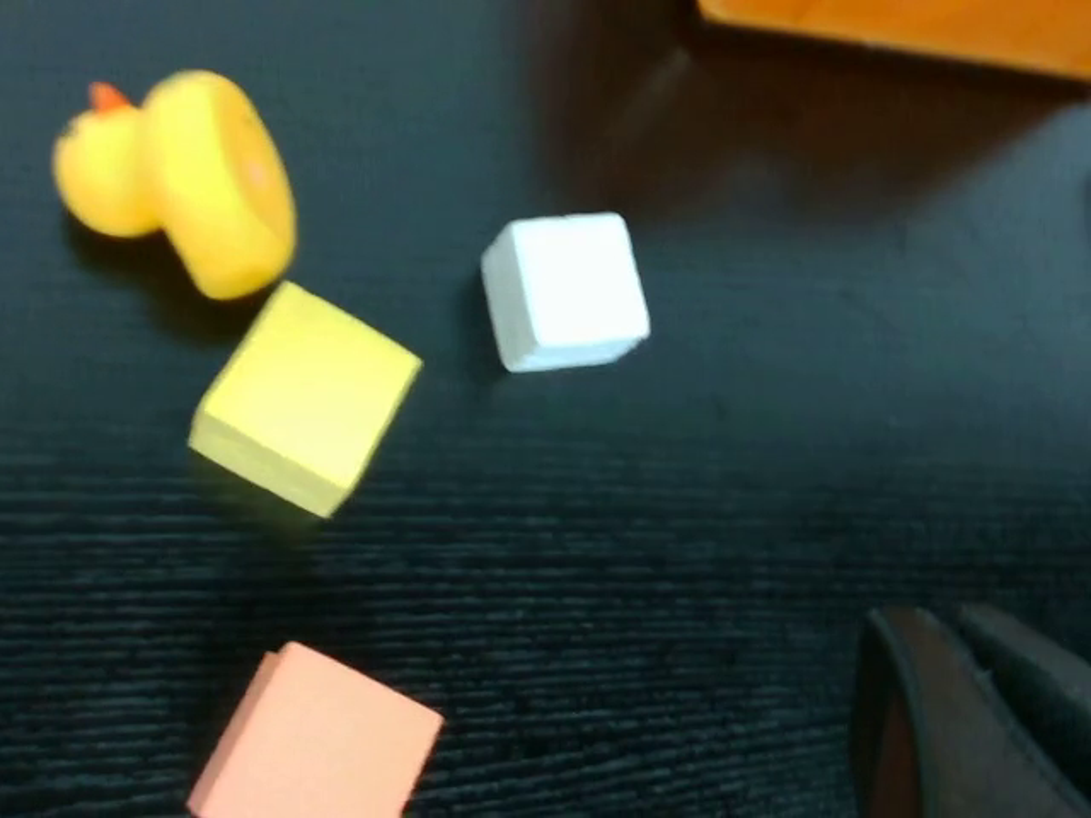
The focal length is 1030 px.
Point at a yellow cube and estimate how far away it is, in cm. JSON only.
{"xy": [297, 413], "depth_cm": 22.6}
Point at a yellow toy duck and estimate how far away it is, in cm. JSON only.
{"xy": [188, 166], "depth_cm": 23.0}
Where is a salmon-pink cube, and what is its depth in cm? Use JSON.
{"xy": [324, 742], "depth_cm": 20.7}
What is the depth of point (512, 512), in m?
0.278
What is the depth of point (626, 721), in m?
0.272
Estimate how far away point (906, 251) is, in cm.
36.1
